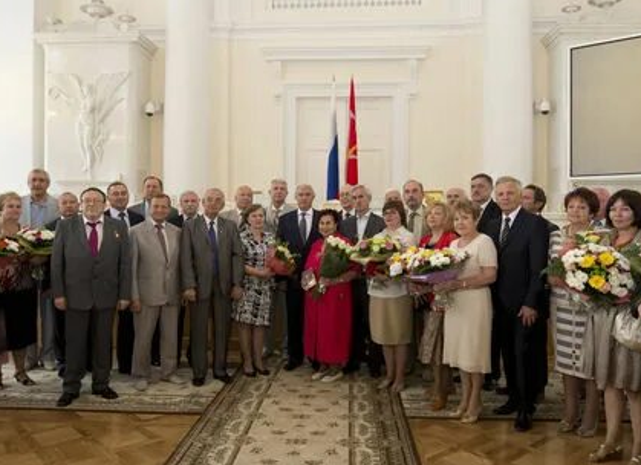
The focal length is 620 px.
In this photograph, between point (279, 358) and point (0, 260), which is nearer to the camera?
point (0, 260)

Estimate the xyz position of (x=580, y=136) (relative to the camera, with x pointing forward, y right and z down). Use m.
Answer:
(8.31, 3.48, -1.28)

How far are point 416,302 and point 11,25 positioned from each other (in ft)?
26.6

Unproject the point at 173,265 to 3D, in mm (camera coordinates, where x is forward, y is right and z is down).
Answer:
(5044, -1187, 262)

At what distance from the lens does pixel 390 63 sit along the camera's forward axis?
32.3 ft

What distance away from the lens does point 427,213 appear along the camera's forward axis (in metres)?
4.74

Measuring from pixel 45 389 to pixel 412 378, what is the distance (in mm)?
2993

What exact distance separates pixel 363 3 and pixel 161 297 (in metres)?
6.77

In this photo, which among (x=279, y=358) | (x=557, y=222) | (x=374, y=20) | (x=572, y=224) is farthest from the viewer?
(x=374, y=20)

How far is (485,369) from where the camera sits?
167 inches

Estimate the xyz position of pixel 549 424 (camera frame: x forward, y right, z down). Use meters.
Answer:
(4.28, 1.54, 1.28)

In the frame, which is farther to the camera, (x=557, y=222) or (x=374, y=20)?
(x=374, y=20)

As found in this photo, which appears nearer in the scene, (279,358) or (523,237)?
(523,237)

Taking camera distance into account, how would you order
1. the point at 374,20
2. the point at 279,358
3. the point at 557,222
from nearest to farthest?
1. the point at 279,358
2. the point at 557,222
3. the point at 374,20

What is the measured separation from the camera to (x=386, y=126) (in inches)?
395

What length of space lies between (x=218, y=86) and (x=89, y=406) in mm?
6545

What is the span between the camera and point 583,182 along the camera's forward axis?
352 inches

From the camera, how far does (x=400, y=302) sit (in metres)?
4.82

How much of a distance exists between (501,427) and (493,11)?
6962mm

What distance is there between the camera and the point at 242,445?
381 centimetres

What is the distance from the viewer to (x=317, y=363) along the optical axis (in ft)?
18.3

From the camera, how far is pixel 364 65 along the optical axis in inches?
388

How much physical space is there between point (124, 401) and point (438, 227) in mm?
2659
